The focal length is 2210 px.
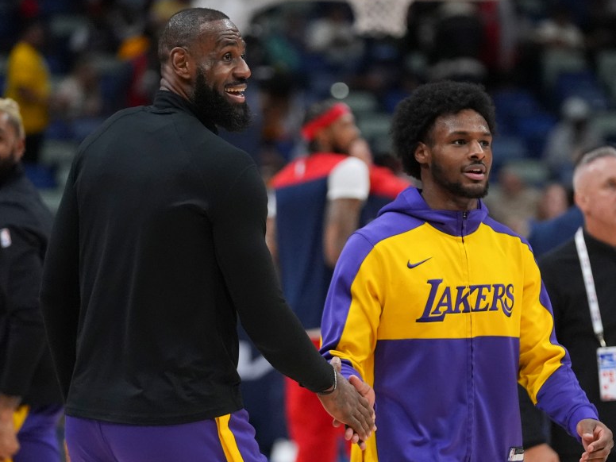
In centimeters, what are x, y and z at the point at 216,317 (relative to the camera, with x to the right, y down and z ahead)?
(-26, 24, 627)

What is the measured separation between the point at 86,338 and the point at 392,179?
781cm

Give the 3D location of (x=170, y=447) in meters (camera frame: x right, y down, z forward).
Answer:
(-0.38, 0.60, 6.09)

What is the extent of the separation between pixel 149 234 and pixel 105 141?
428 mm

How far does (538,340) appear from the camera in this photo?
772 centimetres

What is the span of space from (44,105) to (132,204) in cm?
1943

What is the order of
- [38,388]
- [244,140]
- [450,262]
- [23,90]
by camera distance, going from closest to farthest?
[450,262] < [38,388] < [244,140] < [23,90]

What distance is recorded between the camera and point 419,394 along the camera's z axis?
726 centimetres

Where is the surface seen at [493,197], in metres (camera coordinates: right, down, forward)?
(2.07, -0.38, 24.68)

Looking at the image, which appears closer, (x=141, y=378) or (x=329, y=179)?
(x=141, y=378)

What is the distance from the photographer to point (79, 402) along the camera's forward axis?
6.29 meters

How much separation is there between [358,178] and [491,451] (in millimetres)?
5541

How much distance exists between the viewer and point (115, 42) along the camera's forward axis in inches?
1133

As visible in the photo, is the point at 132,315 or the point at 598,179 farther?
the point at 598,179

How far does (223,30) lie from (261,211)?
64 centimetres

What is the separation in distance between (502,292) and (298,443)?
5.13 metres

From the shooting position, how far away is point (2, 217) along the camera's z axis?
30.1ft

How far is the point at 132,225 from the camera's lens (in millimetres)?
6171

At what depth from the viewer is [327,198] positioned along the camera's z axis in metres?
13.1

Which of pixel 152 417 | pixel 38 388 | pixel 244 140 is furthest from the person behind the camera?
pixel 244 140

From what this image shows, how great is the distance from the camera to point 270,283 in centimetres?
624

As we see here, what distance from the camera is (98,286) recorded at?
626cm

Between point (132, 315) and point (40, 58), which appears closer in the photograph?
point (132, 315)
